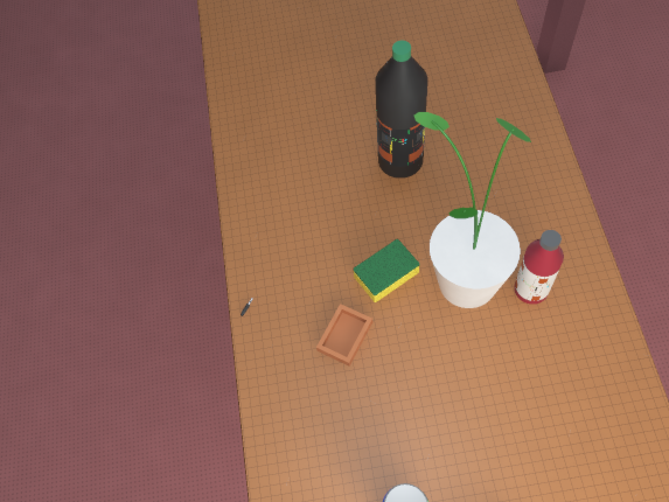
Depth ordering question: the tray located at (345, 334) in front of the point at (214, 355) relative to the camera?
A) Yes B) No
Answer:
A
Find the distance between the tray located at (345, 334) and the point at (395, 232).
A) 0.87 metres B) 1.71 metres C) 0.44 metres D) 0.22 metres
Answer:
D
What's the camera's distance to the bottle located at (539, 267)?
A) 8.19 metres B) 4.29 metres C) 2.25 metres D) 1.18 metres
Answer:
D
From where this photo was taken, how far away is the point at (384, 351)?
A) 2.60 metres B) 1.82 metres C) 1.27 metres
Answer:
C
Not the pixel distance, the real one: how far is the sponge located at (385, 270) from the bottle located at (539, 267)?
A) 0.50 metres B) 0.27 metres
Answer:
B
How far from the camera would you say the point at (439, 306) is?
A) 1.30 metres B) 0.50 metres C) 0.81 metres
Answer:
A
